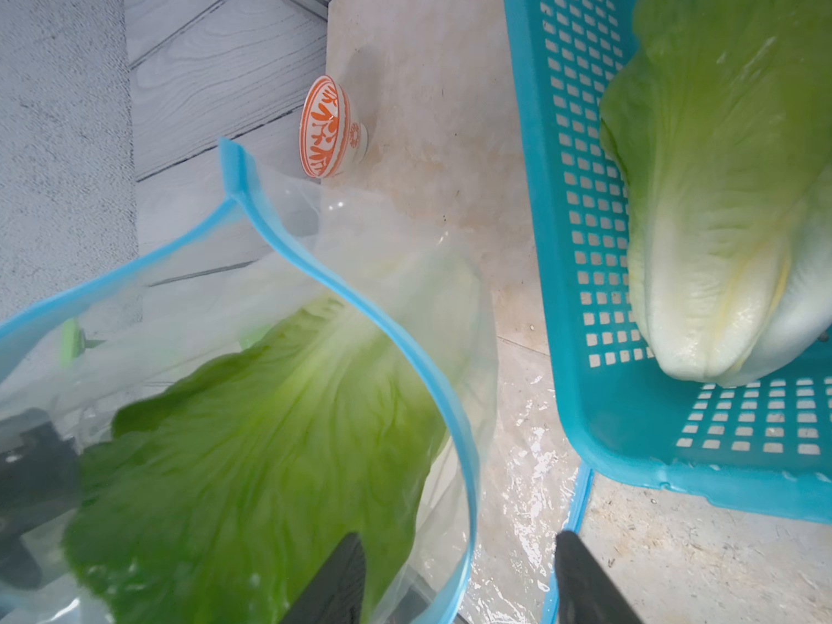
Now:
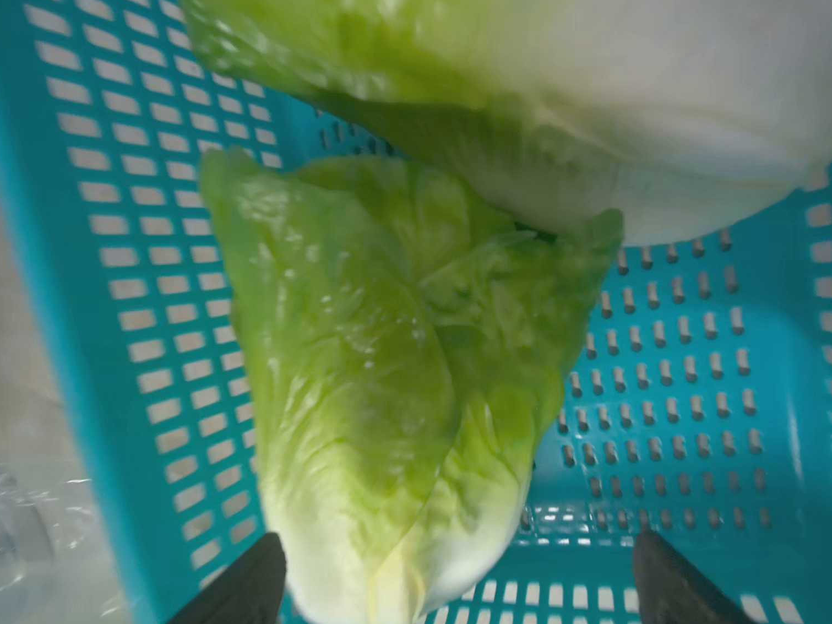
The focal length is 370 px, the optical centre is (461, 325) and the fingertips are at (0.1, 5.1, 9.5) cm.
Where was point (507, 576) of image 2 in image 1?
[821, 372]
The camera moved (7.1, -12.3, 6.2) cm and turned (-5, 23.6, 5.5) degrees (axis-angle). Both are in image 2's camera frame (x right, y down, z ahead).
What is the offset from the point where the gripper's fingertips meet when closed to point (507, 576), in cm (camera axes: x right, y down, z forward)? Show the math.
Match in image 1: (821, 372)
Lens distortion: small
Without the rotation = (821, 372) rotated by (5, -23.6, -5.5) degrees = (600, 312)
Shift in y = 312 - 576 = -264 px
Pixels from centre = 312 - 325 = -13 px
Depth = (focal length * move down - pixels from centre * move ahead) / shift = (370 * (-12.3) - (-13) * 6.2) / (-264) = (-4551 - (-80.6)) / (-264) = -4470.4 / (-264) = 16.9 cm
Right of the camera ≈ 2.1 cm
Down from the camera ≈ 10.7 cm
From the fingertips = (right, down, depth) - fingertips = (2.1, 10.7, 16.9) - (0.1, 5.1, 9.5) = (2.0, 5.6, 7.4) cm
Would closing now pinch that exact spot? no
